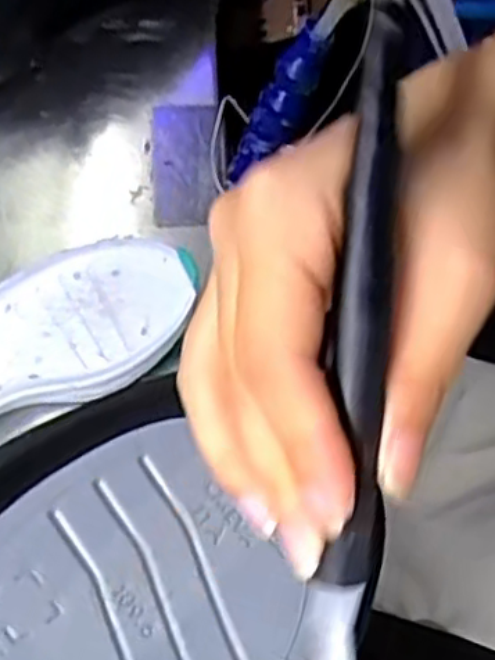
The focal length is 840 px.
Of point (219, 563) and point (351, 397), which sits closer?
point (351, 397)

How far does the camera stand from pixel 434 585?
393mm

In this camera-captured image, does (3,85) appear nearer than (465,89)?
No

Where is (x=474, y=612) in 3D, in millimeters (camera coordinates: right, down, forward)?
(105, 129, 367)

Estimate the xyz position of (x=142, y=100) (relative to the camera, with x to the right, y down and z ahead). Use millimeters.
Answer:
(-70, -149, 600)

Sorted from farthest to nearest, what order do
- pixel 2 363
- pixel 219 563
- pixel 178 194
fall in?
pixel 178 194, pixel 2 363, pixel 219 563

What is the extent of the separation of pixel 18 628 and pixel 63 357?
31.9cm

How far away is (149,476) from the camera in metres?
0.248

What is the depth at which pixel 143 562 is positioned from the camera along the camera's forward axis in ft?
0.768

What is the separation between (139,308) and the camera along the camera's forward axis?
1.701 feet

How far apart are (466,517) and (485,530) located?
0.014 meters

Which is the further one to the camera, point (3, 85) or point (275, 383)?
point (3, 85)

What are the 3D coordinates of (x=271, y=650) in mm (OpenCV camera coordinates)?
(7, 92, 230)

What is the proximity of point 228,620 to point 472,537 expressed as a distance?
0.195m

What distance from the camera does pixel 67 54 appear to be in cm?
59.6

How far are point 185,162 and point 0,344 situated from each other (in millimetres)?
168

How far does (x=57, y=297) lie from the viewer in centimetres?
52.7

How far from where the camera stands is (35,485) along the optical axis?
234 mm

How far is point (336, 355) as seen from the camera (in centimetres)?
18.7

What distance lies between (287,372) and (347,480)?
0.028m

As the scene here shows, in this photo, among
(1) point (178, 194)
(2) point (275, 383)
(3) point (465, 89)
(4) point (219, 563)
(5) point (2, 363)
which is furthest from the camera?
(1) point (178, 194)

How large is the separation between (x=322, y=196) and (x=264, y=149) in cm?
32.1

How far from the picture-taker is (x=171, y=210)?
0.562 meters
